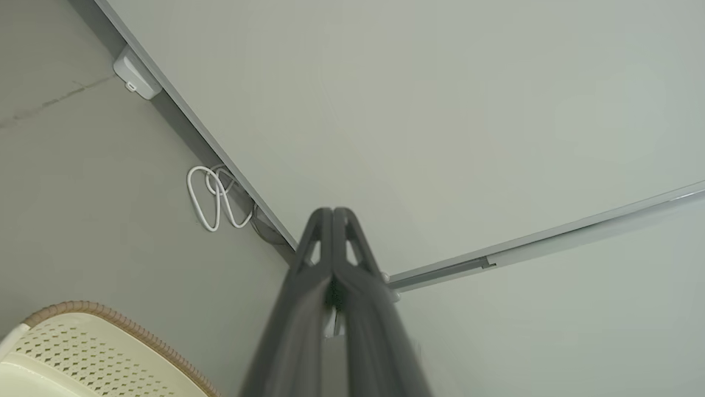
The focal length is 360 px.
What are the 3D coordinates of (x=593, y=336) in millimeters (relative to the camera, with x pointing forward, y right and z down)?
(1037, 690, 396)

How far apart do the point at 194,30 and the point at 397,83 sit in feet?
1.258

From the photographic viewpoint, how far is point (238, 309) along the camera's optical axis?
766 mm

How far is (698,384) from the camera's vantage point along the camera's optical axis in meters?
1.123

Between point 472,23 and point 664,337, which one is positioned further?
point 664,337

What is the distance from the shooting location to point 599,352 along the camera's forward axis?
1076mm

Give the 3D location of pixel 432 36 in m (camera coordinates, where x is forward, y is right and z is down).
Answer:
(0.620, 0.139, -0.280)

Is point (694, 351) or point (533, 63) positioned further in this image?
point (694, 351)

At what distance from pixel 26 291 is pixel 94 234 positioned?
0.410 ft

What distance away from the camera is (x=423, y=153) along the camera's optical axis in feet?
2.465

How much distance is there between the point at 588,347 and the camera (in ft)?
3.494

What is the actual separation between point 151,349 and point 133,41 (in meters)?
0.564

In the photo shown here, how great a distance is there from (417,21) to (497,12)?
13.1 centimetres

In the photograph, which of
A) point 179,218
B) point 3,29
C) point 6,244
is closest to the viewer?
point 6,244

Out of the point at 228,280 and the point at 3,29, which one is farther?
the point at 228,280

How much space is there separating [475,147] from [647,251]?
514 mm

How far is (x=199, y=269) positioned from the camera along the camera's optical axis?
0.705m

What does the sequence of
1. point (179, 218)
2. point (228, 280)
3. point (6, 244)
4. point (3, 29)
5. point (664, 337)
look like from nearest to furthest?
1. point (6, 244)
2. point (3, 29)
3. point (179, 218)
4. point (228, 280)
5. point (664, 337)

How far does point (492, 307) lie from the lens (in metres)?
1.005

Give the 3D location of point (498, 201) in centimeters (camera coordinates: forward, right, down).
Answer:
(81.0, 32.5, 0.7)

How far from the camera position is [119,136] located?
64.0cm

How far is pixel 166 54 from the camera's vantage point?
66.6 centimetres

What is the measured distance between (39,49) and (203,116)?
28.4cm
